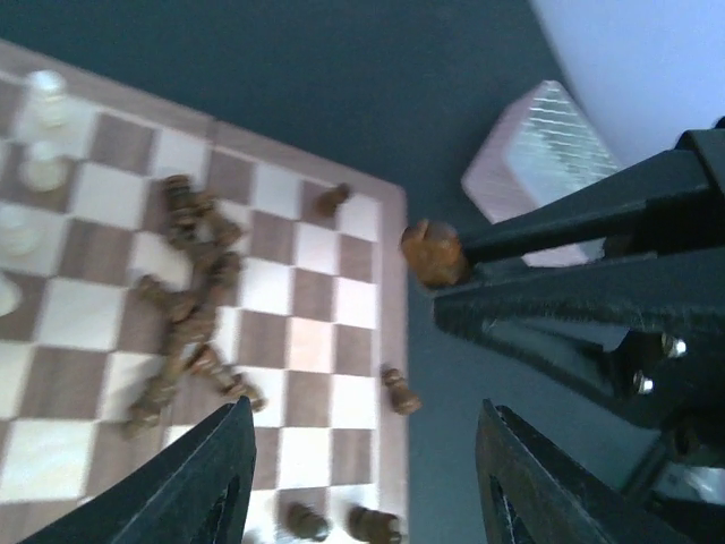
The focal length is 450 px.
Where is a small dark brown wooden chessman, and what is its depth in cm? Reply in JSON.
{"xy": [406, 402], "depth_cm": 28.0}
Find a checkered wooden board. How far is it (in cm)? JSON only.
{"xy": [298, 320], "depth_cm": 26.0}
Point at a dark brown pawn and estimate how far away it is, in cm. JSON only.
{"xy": [329, 203], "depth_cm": 28.0}
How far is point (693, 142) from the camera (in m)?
0.130
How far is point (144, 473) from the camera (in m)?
0.063
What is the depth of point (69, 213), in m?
0.209
